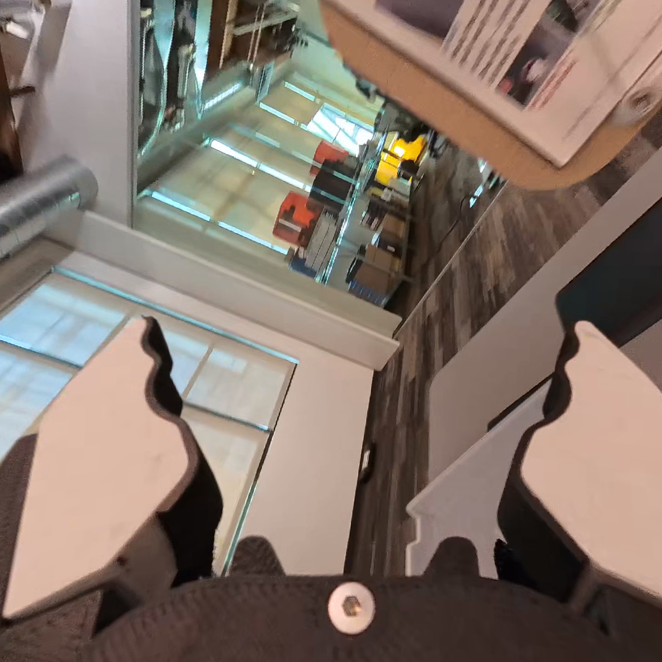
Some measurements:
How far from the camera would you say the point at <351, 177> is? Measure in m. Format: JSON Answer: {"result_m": 4.76}
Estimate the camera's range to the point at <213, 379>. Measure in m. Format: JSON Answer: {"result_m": 3.19}
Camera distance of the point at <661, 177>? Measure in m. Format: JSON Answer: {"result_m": 0.35}
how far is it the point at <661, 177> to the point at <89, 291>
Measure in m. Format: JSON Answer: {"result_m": 3.70}
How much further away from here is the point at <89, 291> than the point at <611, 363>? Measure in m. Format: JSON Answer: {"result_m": 3.22}
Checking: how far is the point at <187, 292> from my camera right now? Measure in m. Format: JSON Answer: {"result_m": 3.49}
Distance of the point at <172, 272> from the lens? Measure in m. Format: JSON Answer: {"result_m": 3.37}
